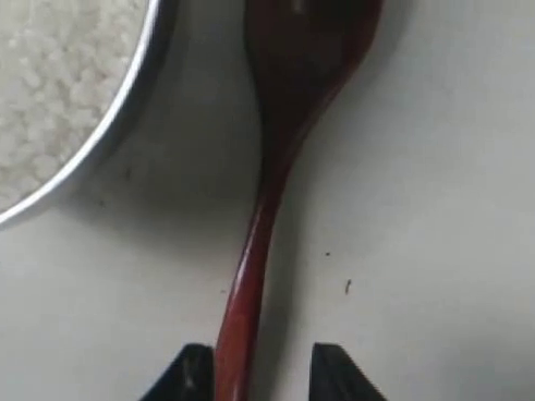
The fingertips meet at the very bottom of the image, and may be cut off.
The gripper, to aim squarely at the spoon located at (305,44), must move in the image up.
